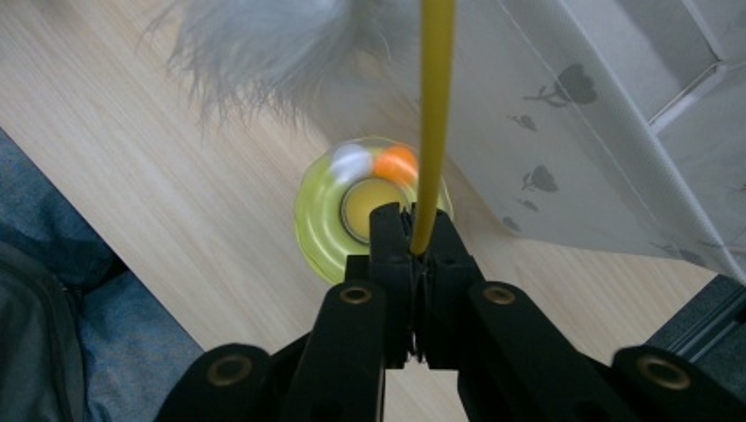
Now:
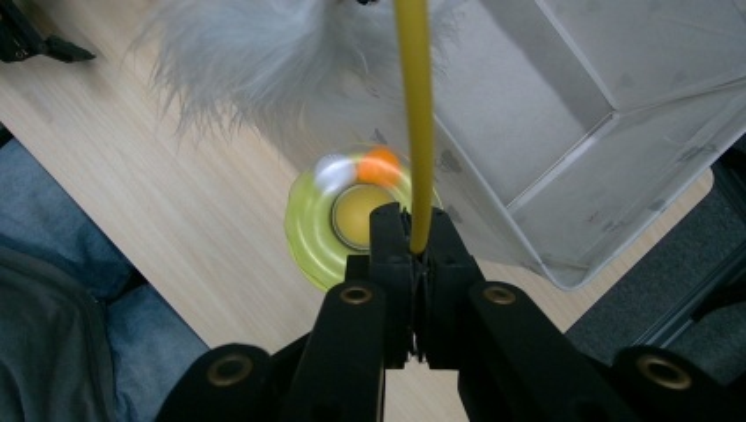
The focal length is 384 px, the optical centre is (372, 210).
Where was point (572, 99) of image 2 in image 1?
[666, 46]
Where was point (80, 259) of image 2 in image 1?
[45, 237]
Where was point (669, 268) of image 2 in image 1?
hidden
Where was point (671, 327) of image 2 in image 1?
[712, 329]
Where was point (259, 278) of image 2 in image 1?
[267, 265]
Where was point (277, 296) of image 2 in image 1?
[289, 287]
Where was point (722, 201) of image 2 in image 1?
out of view
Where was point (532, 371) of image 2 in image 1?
on the gripper
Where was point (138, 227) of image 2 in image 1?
[114, 197]
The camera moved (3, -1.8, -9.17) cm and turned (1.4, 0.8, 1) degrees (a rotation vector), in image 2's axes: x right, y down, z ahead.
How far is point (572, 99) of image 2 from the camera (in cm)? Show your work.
In image 1: (666, 46)
Lens distortion: small
Corrected for the turn = (666, 46) rotated by (-1.4, -0.8, -1) degrees = (652, 54)
Disparity in x = 652 - 572 = 80 px
Pixels from centre = 652 - 372 = 280 px
Depth = (focal length · move right - pixels from centre · move ahead) / disparity = (384 · 3 - 280 · (-9.17)) / 80 = (1152 - (-2567.6)) / 80 = 3719.6 / 80 = 46.5 cm
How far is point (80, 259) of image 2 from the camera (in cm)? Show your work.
In image 1: (45, 237)
Lens distortion: small
Corrected for the turn = (45, 237) rotated by (-1.4, -0.8, -1) degrees = (36, 253)
Disparity in x = 36 - 80 = -44 px
Pixels from centre = 36 - 372 = -336 px
Depth = (focal length · move right - pixels from centre · move ahead) / disparity = (384 · 3 - (-336) · (-9.17)) / (-44) = (1152 - 3081.12) / (-44) = -1929.12 / (-44) = 43.8 cm
